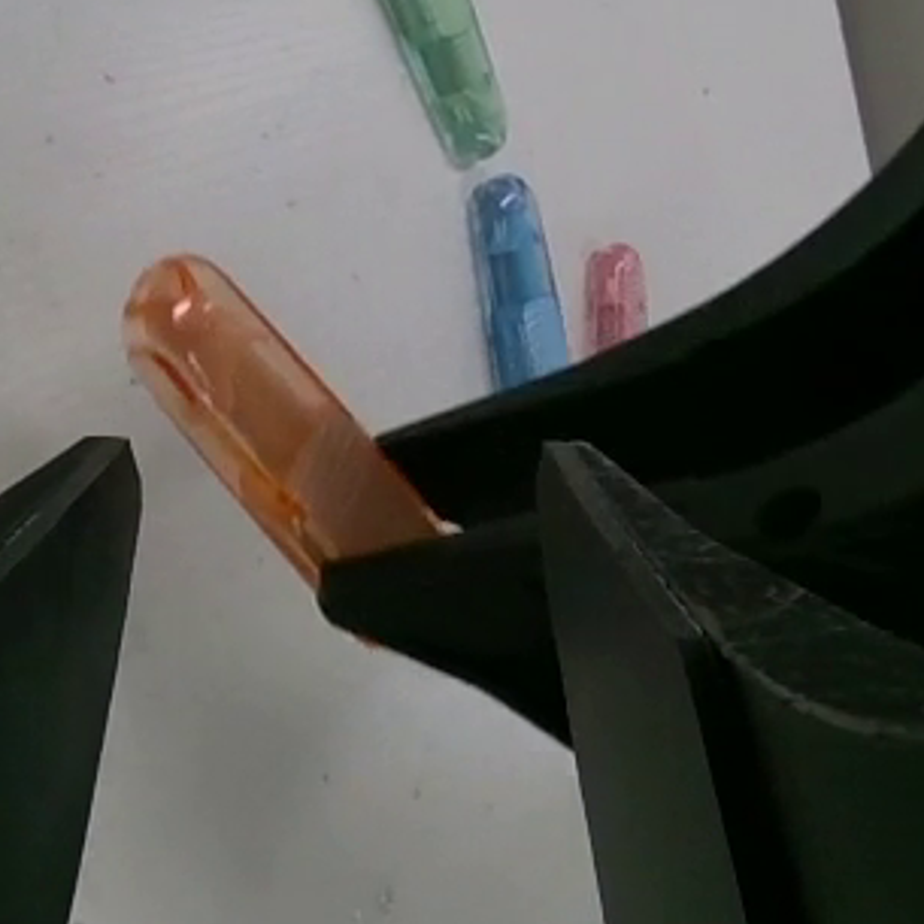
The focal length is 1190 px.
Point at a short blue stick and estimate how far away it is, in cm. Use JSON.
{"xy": [516, 280], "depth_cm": 34.0}
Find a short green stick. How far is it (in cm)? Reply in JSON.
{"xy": [425, 7], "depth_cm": 31.6}
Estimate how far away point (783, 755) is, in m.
0.062
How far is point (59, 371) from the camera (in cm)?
23.2
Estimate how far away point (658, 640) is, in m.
0.089
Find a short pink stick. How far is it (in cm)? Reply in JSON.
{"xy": [613, 292], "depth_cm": 38.6}
